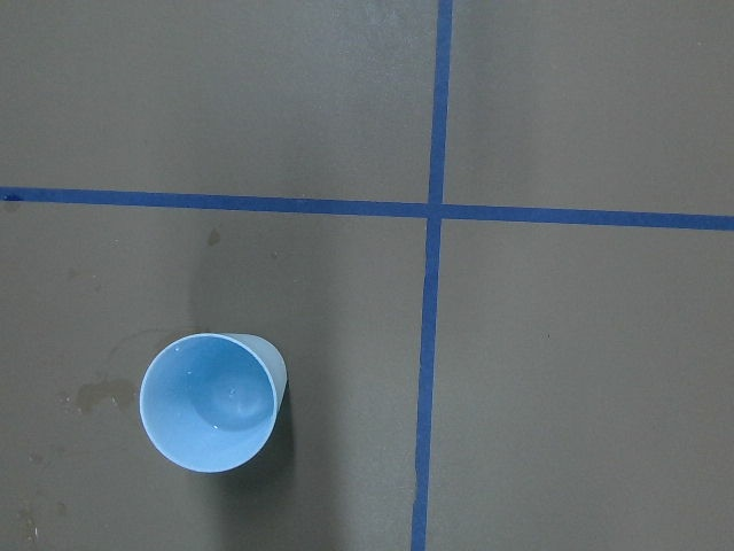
Tell me how far into the scene the spot at [415, 225] sits, measured from the camera. Answer in a sentence.
The spot at [415, 225] sits about 37.0 cm away.

Depth estimate for the spot at [382, 195], please. Answer in a sentence.
I'd estimate 37.1 cm.

Roughly how far is the spot at [415, 225] from the spot at [443, 265] in the actual scene? Answer in a sentence.
That's roughly 3.4 cm.

Let me know whether the spot at [443, 265] is farther from the camera than 20 cm.
yes

Depth estimate for the spot at [541, 375], please. Answer in a sentence.
I'd say 36.8 cm.

